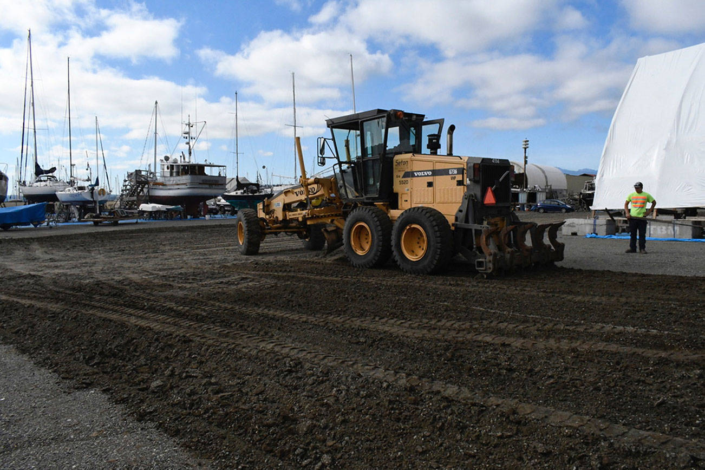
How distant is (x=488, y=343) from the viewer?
463cm

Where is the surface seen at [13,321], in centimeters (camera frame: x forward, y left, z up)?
(614, 398, -101)

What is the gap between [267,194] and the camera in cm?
4103

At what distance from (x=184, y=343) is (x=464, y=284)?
13.8 ft

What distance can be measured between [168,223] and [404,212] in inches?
953

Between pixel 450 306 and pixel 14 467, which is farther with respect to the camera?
pixel 450 306

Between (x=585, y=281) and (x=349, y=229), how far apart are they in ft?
13.7

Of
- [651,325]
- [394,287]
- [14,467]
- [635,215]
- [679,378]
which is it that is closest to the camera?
[14,467]

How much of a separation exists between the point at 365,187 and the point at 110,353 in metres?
6.30

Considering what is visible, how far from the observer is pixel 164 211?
36.7 metres

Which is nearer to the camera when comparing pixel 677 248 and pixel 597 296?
pixel 597 296

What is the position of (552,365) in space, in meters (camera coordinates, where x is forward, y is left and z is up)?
(4.00, -1.53, -1.00)

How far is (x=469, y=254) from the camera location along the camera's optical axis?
8484 mm

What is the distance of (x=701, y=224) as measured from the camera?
14336 millimetres

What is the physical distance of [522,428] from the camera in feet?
9.87

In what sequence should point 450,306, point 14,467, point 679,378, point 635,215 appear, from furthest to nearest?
point 635,215, point 450,306, point 679,378, point 14,467

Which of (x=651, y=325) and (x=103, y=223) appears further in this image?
(x=103, y=223)

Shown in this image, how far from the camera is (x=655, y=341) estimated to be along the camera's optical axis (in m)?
4.49

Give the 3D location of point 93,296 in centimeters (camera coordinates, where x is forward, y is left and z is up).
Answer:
(738, 366, -87)

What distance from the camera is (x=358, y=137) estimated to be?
10.3 meters

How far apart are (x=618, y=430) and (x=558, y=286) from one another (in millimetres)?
4494

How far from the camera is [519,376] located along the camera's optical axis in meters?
3.80

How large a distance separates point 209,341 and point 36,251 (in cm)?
1266
